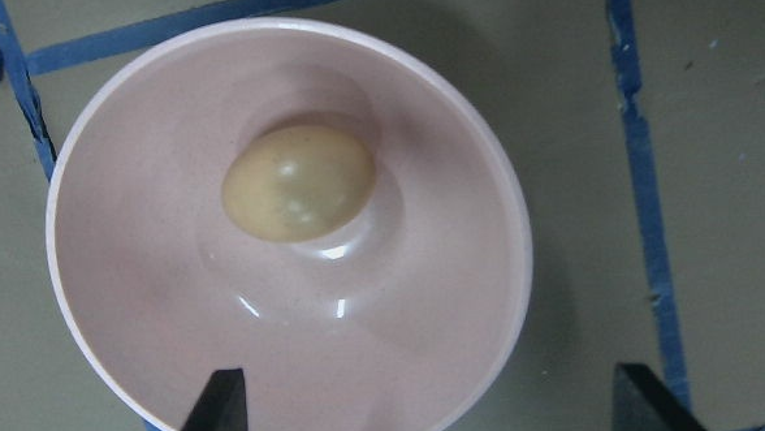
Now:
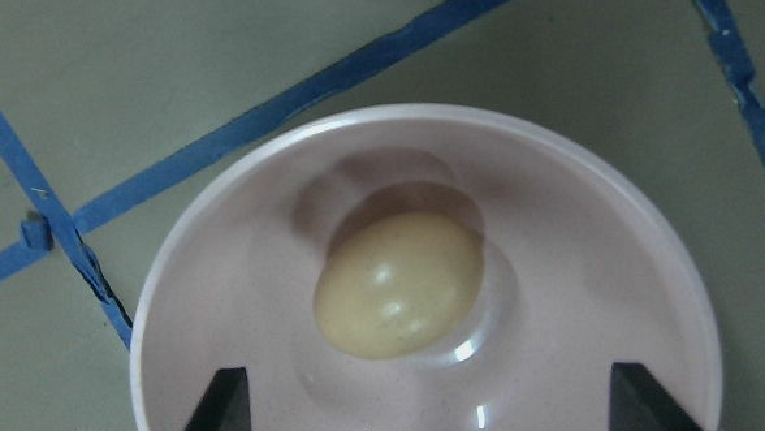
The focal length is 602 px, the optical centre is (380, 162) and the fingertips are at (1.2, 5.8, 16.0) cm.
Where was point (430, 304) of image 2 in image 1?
[320, 205]
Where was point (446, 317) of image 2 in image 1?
[332, 219]
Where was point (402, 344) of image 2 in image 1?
[289, 232]
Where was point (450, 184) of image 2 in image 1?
[366, 110]
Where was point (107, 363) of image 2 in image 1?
[29, 196]
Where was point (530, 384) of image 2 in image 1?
[389, 291]
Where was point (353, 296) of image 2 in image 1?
[256, 181]
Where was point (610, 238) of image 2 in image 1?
[480, 193]
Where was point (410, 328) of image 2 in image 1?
[299, 220]
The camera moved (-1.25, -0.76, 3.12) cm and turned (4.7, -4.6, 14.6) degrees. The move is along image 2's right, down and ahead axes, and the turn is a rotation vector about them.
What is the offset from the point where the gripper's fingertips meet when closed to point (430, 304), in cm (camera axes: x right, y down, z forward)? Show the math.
Match in image 1: (320, 205)
Lens distortion: small
With the camera's turn undone = (320, 205) rotated by (-4.7, 4.6, -14.6) degrees = (387, 262)
Parallax in x = 387 - 430 = -43 px
Pixels from centre = 387 - 380 = 7 px
Depth = (focal length * move right - pixels from centre * move ahead) / parallax = (602 * (-1.25) - 7 * 3.12) / (-43) = (-752.5 - 21.84) / (-43) = -774.34 / (-43) = 18.0 cm
Right of the camera = (x - centre x) * depth / focal length = (430 - 380) * 18.0 / 602 = 1.5 cm
Down from the camera = (y - centre y) * depth / focal length = (304 - 162) * 18.0 / 602 = 4.2 cm
Offset = (right, down, depth) - fingertips = (1.5, 4.2, 18.0) - (1.2, 5.8, 16.0) = (0.3, -1.6, 2.0) cm
Between the fingers? no
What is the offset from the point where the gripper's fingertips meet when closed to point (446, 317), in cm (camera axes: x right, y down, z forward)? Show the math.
Match in image 1: (332, 219)
Lens distortion: small
With the camera's turn undone = (332, 219) rotated by (-4.7, 4.6, -14.6) degrees = (402, 273)
Parallax in x = 402 - 446 = -44 px
Pixels from centre = 402 - 380 = 22 px
Depth = (focal length * move right - pixels from centre * move ahead) / parallax = (602 * (-1.25) - 22 * 3.12) / (-44) = (-752.5 - 68.64) / (-44) = -821.14 / (-44) = 18.7 cm
Right of the camera = (x - centre x) * depth / focal length = (446 - 380) * 18.7 / 602 = 2.1 cm
Down from the camera = (y - centre y) * depth / focal length = (317 - 162) * 18.7 / 602 = 4.8 cm
Offset = (right, down, depth) - fingertips = (2.1, 4.8, 18.7) - (1.2, 5.8, 16.0) = (0.9, -1.0, 2.7) cm
Between the fingers? no
